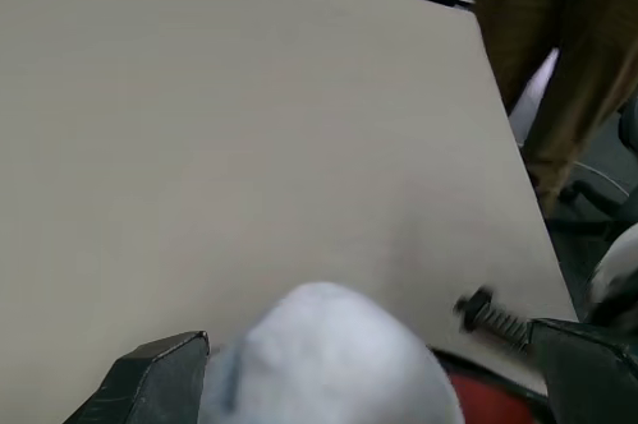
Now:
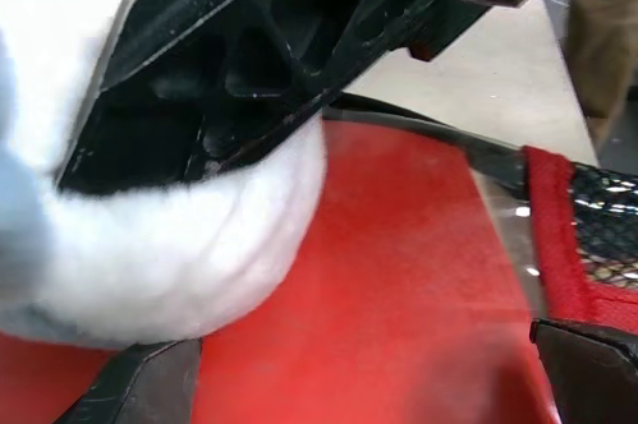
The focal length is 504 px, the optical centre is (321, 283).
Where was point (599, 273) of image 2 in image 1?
out of view
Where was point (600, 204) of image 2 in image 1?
out of view
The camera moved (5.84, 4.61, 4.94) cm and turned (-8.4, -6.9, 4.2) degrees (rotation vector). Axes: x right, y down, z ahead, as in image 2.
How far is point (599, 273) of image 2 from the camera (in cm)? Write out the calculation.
Match in image 1: out of view, so can't triangulate
Estimated depth: about 13.2 cm
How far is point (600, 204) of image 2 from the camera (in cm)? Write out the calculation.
Match in image 1: out of view, so can't triangulate
Estimated depth: about 14.5 cm
